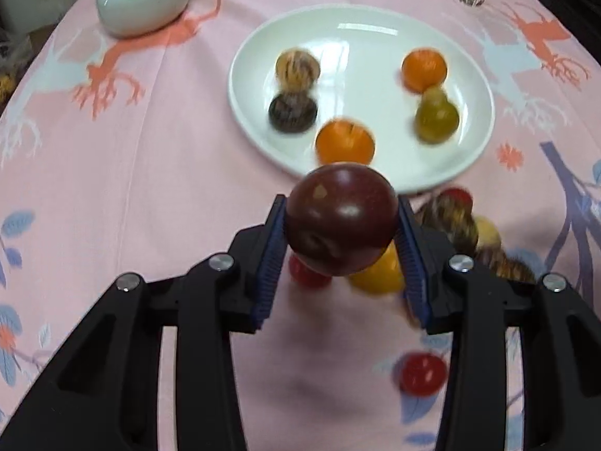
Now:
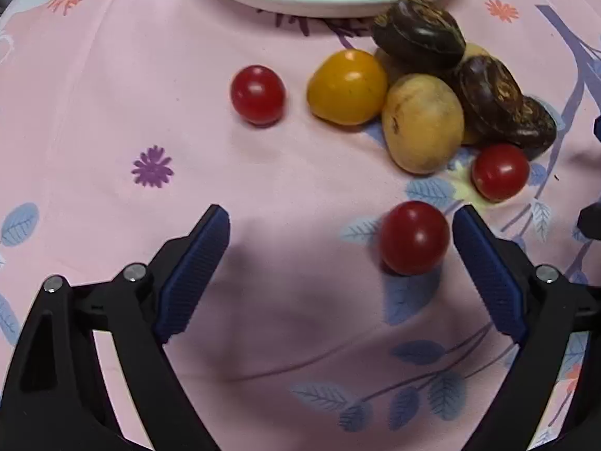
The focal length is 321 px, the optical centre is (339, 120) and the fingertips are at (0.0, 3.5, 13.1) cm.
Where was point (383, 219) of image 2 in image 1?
[402, 358]
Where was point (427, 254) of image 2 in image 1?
[432, 386]
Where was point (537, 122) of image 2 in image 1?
[521, 287]
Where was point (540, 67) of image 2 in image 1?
[534, 217]
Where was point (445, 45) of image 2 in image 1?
[463, 247]
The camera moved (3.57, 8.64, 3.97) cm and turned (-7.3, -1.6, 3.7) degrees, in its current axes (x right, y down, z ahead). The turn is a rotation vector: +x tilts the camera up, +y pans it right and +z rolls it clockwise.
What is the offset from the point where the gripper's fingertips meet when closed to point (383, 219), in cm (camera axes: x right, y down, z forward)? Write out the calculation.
Same point in image 1: (402, 358)
Lens distortion: too large to triangulate
Depth by eye ≈ 12.8 cm
Right of the camera ≈ 1.8 cm
Down from the camera ≈ 4.1 cm
From the fingertips = (right, down, depth) - fingertips = (1.8, 4.1, 12.8) - (0.0, 3.5, 13.1) = (1.8, 0.6, -0.3) cm
Would closing now pinch that exact spot? yes
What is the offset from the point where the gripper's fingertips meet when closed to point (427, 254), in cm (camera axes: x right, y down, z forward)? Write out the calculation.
Same point in image 1: (432, 386)
Lens distortion: too large to triangulate
Depth by eye ≈ 11.6 cm
Right of the camera ≈ 3.5 cm
Down from the camera ≈ 5.3 cm
From the fingertips = (right, down, depth) - fingertips = (3.5, 5.3, 11.6) - (0.0, 3.5, 13.1) = (3.5, 1.8, -1.5) cm
Would closing now pinch that exact spot? maybe
